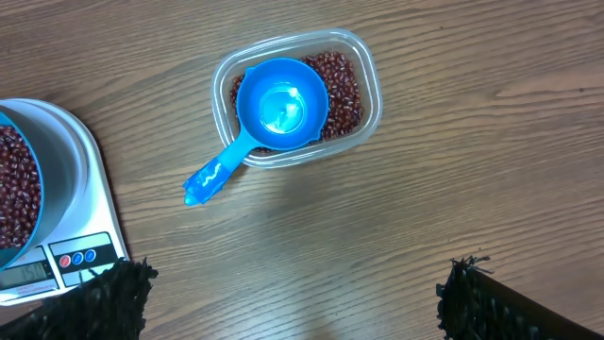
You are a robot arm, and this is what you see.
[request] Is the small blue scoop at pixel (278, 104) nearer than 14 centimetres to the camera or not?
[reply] No
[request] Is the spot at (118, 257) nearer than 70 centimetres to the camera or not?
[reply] Yes
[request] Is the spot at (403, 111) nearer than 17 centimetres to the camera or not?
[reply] No
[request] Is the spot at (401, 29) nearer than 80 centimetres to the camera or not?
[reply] Yes
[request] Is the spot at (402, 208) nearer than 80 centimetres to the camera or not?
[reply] Yes
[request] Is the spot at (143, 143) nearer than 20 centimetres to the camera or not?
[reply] No
